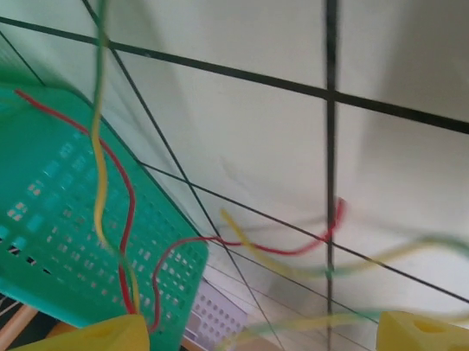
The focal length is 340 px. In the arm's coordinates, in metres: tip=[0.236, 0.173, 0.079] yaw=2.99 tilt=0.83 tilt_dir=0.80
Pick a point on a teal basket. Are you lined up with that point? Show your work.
Teal basket: pixel (41, 254)
Spot straight below the gripper: (361, 157)
Error right in the image ~ -0.117 m
Error up in the image ~ -0.063 m
Image right, in the arm's axes = (cos(yaw), sin(yaw)) = (cos(2.99), sin(2.99)) = (-0.989, 0.151)
Image up, in the arm's axes = (-sin(yaw), cos(yaw)) = (-0.151, -0.989)
Move = error right * image right + error up * image up = -0.117 * (-0.989, 0.151) + (-0.063) * (-0.151, -0.989) = (0.125, 0.045) m
Goal = tip + move = (0.236, 0.173) + (0.125, 0.045) = (0.361, 0.218) m
Length of the move = sqrt(0.125**2 + 0.045**2) = 0.133 m
Lined up (within 0.02 m)? 0.133 >= 0.02, so no
